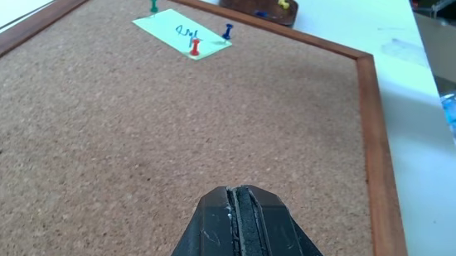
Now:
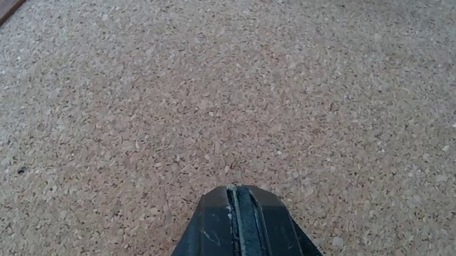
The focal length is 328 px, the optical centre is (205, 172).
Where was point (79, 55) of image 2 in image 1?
[48, 89]
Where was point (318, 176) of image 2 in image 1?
[191, 174]
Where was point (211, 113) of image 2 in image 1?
[132, 134]
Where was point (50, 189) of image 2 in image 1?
[19, 164]
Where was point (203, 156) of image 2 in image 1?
[123, 157]
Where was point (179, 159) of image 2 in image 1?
[107, 157]
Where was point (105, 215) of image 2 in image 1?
[54, 182]
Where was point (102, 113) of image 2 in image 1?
[60, 125]
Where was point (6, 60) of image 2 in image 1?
out of view
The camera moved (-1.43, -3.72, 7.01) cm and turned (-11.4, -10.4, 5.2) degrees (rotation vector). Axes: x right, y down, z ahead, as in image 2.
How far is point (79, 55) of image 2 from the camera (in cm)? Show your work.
In image 1: (48, 89)
Lens distortion: small
Corrected for the turn = (48, 89) rotated by (11.4, 10.4, -5.2) degrees = (99, 36)
Parallax in x = 99 - 79 = 20 px
Pixels from centre = 99 - 205 = -106 px
Depth = (focal length * move right - pixels from centre * move ahead) / parallax = (328 * (-1.43) - (-106) * 7.01) / 20 = (-469.04 - (-743.06)) / 20 = 274.02 / 20 = 13.7 cm
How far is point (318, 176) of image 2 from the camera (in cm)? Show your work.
In image 1: (191, 174)
Lens distortion: small
Corrected for the turn = (191, 174) rotated by (11.4, 10.4, -5.2) degrees = (248, 106)
Parallax in x = 248 - 318 = -70 px
Pixels from centre = 248 - 205 = 43 px
Depth = (focal length * move right - pixels from centre * move ahead) / parallax = (328 * (-1.43) - 43 * 7.01) / (-70) = (-469.04 - 301.43) / (-70) = -770.47 / (-70) = 11.0 cm
